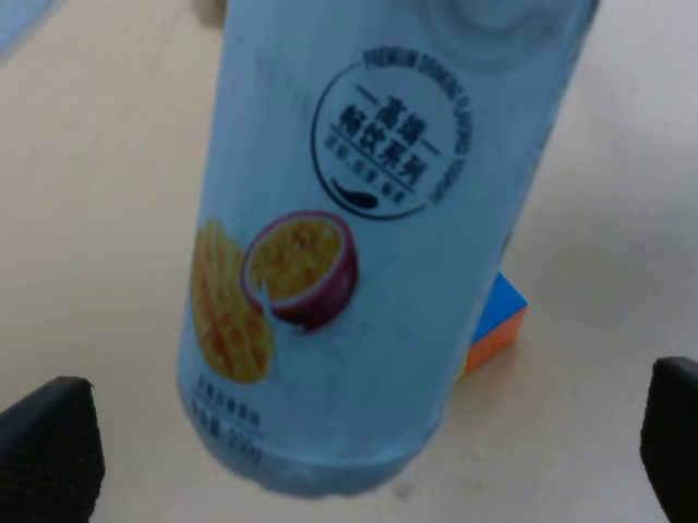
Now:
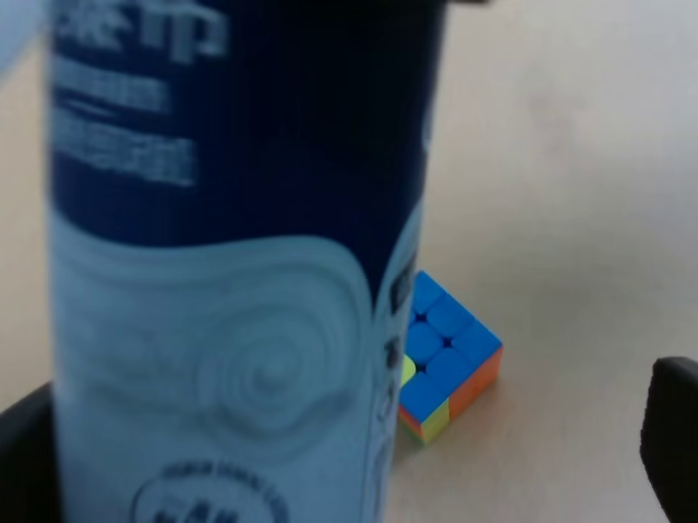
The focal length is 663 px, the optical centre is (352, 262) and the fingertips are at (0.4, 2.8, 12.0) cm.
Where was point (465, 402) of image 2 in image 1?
[481, 358]
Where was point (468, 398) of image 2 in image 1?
[485, 355]
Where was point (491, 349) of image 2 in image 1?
[515, 308]
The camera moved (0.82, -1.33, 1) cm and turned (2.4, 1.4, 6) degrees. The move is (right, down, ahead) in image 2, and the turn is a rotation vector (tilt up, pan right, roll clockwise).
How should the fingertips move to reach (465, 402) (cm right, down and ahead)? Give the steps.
In image 1: (481, 358)
Lens distortion: small
With the camera's turn undone = (481, 358) rotated by (-2.4, -1.4, -6) degrees = (476, 373)
Shift in y = 373 - 402 = -29 px
Pixels from centre = 373 - 262 = 111 px
Depth = (focal length · move down - pixels from centre · move ahead) / shift = (663 · (-1.33) - 111 · 1) / (-29) = (-881.79 - 111) / (-29) = -992.79 / (-29) = 34.2 cm
Right of the camera = (x - centre x) · depth / focal length = (465 - 352) · 34.2 / 663 = 5.8 cm
Down from the camera = (y - centre y) · depth / focal length = (402 - 262) · 34.2 / 663 = 7.2 cm
From the fingertips = (right, down, depth) - fingertips = (5.8, 7.2, 34.2) - (0.4, 2.8, 12.0) = (5.4, 4.4, 22.2) cm
If I closed now, would that point be between the fingertips? no
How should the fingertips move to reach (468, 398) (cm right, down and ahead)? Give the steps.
In image 1: (485, 355)
Lens distortion: small
With the camera's turn undone = (485, 355) rotated by (-2.4, -1.4, -6) degrees = (479, 369)
Shift in y = 369 - 398 = -29 px
Pixels from centre = 369 - 262 = 107 px
Depth = (focal length · move down - pixels from centre · move ahead) / shift = (663 · (-1.33) - 107 · 1) / (-29) = (-881.79 - 107) / (-29) = -988.79 / (-29) = 34.1 cm
Right of the camera = (x - centre x) · depth / focal length = (468 - 352) · 34.1 / 663 = 6.0 cm
Down from the camera = (y - centre y) · depth / focal length = (398 - 262) · 34.1 / 663 = 7.0 cm
From the fingertips = (right, down, depth) - fingertips = (6.0, 7.0, 34.1) - (0.4, 2.8, 12.0) = (5.6, 4.2, 22.1) cm
If I closed now, would that point be between the fingertips? no
